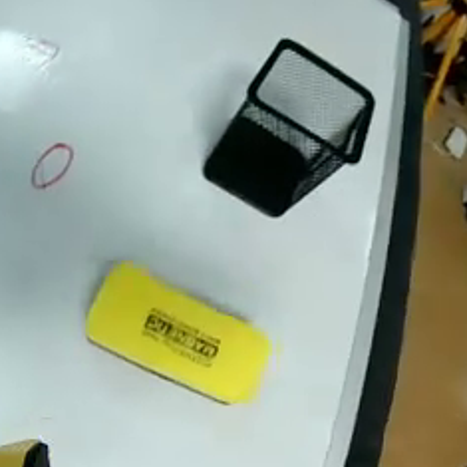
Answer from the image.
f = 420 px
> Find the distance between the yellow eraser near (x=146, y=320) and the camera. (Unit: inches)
Around 8.9 inches.
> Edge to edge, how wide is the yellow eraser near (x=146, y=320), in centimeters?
Around 4.8 centimeters.
